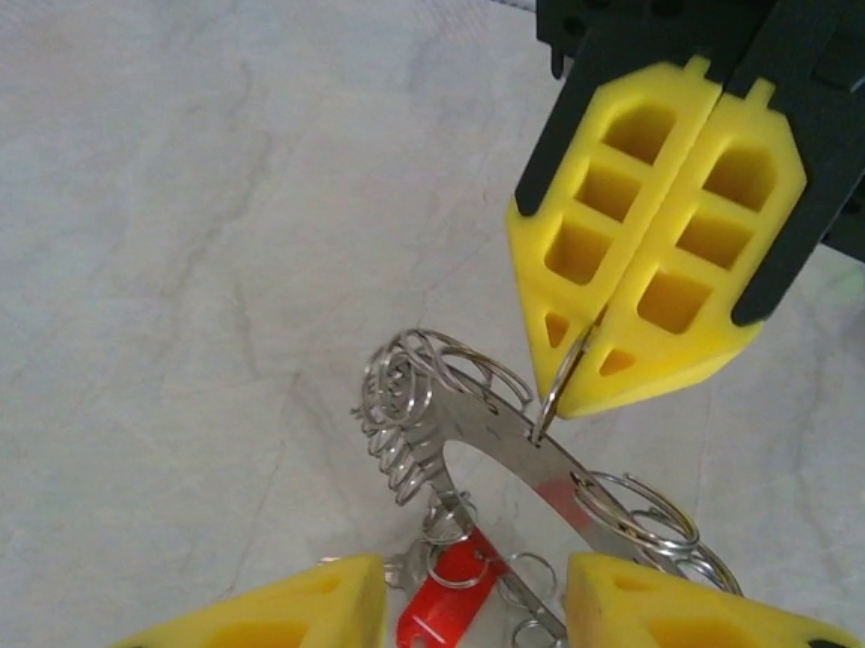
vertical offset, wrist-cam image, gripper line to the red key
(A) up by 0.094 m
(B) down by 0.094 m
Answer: B
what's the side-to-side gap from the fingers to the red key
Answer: Left by 0.012 m
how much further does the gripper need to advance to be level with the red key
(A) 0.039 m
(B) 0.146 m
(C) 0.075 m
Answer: C
